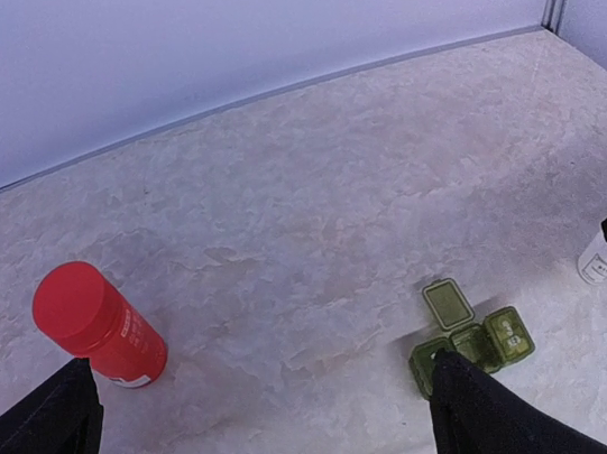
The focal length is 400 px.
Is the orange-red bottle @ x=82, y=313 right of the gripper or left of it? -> left
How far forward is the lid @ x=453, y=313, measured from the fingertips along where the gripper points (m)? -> 0.124m
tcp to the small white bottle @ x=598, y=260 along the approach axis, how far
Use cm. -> 13.6cm
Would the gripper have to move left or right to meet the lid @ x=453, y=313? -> right
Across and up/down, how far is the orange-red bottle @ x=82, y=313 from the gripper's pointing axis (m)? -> left by 0.099m; down by 0.063m
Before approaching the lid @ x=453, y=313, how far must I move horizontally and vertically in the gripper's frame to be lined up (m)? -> right by 0.140m; down by 0.108m
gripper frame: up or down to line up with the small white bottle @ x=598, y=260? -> down
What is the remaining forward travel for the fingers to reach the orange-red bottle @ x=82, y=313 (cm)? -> 8.4cm
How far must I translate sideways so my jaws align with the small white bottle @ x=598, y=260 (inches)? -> right by 11.7in
